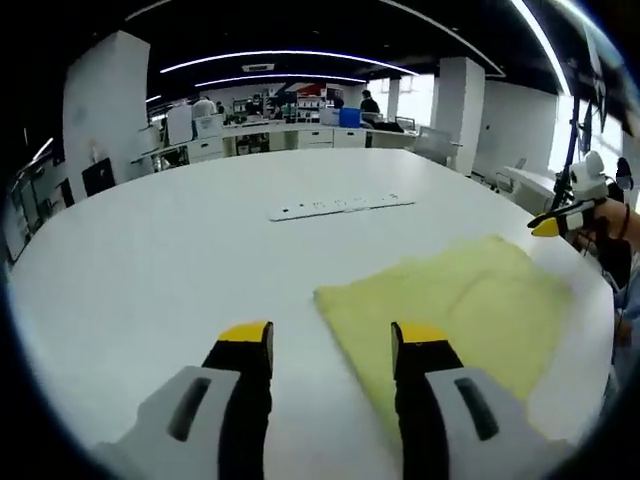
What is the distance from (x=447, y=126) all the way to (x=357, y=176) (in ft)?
13.648

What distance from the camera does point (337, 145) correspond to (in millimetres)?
2207

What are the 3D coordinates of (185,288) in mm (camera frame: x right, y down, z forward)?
(-170, 63, 201)

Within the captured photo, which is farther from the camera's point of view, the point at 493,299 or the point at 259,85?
the point at 259,85

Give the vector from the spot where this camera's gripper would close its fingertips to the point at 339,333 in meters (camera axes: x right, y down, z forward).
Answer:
(0.011, 0.037, 0.049)

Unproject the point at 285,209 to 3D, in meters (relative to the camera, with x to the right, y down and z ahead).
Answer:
(-0.080, -0.047, 0.378)

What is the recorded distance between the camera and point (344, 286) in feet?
0.738

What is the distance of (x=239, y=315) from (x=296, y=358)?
0.073 meters

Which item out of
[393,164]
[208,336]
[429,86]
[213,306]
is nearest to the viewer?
[208,336]

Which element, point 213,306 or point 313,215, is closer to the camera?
point 213,306

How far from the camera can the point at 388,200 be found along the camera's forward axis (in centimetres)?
43.3

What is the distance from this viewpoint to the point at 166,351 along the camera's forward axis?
5.16 inches

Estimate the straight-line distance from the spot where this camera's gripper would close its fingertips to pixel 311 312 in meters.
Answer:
0.077

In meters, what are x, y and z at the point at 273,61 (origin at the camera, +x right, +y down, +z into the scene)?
(-1.523, -4.720, 4.131)

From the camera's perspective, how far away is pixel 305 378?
0.138 metres

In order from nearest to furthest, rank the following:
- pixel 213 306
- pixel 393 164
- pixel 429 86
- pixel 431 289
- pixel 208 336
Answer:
pixel 208 336 < pixel 213 306 < pixel 431 289 < pixel 393 164 < pixel 429 86

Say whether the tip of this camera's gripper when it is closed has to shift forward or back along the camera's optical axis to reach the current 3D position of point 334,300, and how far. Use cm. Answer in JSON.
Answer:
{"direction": "forward", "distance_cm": 8.2}

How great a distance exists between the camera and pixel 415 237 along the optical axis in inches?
12.49

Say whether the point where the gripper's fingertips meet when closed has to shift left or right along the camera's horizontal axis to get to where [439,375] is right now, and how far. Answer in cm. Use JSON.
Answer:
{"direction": "right", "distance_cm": 4.3}

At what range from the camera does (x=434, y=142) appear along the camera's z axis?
91.40 inches

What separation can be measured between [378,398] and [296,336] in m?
0.090

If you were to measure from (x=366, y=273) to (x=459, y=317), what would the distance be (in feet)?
0.398

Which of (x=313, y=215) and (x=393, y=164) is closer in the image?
(x=313, y=215)

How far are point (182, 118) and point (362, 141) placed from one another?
2.020 metres

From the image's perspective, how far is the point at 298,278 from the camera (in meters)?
0.236

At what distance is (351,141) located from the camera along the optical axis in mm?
2241

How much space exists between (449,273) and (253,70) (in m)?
6.710
